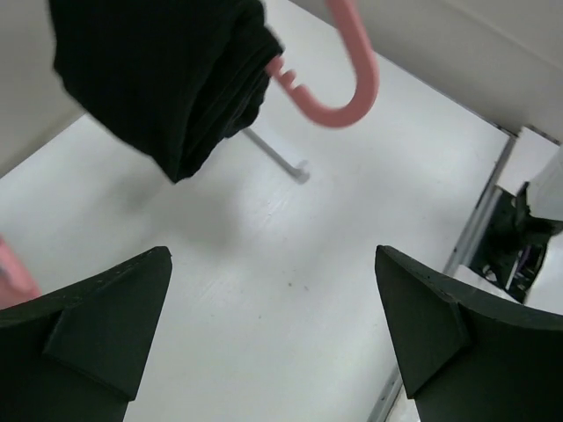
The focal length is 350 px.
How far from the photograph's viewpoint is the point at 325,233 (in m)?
0.606

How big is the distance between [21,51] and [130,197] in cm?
25.4

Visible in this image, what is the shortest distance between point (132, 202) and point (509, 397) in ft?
1.957

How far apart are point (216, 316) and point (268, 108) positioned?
41.4 cm

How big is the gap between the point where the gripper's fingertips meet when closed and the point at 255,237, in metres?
0.437

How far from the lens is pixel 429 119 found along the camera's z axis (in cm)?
74.6

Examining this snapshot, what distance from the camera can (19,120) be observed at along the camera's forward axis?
21.71 inches

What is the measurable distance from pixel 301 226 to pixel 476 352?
0.532 m

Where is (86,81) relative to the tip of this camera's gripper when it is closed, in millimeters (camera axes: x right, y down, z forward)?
(-218, -169, 237)

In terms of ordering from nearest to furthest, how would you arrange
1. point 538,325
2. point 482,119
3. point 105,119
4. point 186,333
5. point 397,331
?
point 538,325 → point 397,331 → point 105,119 → point 186,333 → point 482,119

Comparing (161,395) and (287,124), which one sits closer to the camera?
(161,395)

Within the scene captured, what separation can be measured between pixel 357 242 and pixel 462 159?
1.023ft

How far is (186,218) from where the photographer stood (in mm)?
580

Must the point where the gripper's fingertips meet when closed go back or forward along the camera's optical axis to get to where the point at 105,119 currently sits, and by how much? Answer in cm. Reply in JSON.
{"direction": "forward", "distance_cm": 26.1}

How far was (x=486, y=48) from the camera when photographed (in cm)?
69.3

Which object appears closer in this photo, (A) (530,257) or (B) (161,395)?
(B) (161,395)

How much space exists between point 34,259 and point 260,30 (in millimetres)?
484

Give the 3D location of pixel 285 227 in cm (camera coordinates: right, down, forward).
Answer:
(0.2, 2.0, 60.0)

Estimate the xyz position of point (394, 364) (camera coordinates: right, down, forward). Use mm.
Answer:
(174, 234, 538)

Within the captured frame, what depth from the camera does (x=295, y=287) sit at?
562 millimetres

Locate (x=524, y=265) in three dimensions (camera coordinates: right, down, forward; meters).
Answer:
(0.447, 0.093, 0.632)

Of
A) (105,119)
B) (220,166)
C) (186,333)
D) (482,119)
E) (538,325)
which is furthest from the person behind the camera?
(482,119)

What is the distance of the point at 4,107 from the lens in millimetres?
519

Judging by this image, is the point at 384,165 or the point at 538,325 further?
the point at 384,165

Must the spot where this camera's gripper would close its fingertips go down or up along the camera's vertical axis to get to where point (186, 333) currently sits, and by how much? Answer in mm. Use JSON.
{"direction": "down", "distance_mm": 159}

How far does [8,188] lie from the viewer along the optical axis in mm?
560

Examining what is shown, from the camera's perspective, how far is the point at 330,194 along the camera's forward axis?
0.637m
